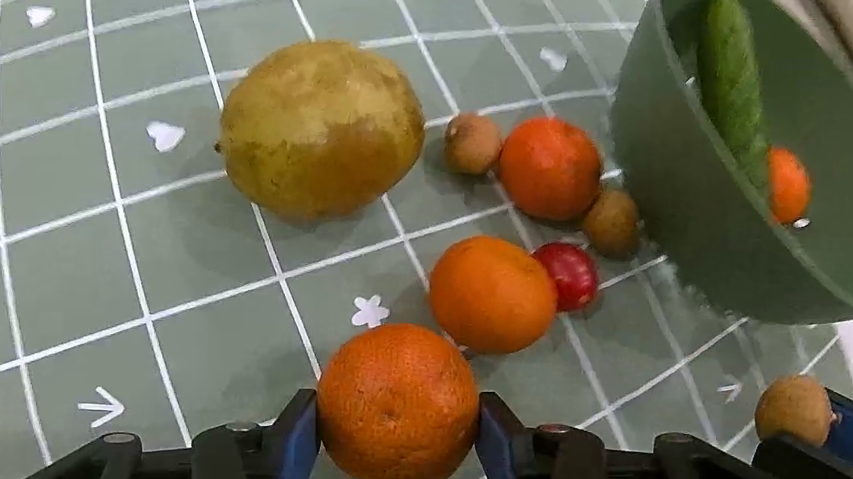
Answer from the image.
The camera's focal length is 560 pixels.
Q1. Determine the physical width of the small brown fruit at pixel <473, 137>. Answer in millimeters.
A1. I'd say 23 mm.

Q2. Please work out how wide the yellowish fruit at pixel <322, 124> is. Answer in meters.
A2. It's about 0.065 m across.

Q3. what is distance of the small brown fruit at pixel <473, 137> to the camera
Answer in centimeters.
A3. Close to 21.7 cm.

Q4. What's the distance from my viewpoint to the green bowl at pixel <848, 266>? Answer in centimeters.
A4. Roughly 23.7 cm from the viewpoint.

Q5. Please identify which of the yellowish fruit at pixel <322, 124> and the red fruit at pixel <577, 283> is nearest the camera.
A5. I'd say the yellowish fruit.

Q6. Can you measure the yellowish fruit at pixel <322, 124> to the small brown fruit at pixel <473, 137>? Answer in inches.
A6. About 3.1 in.

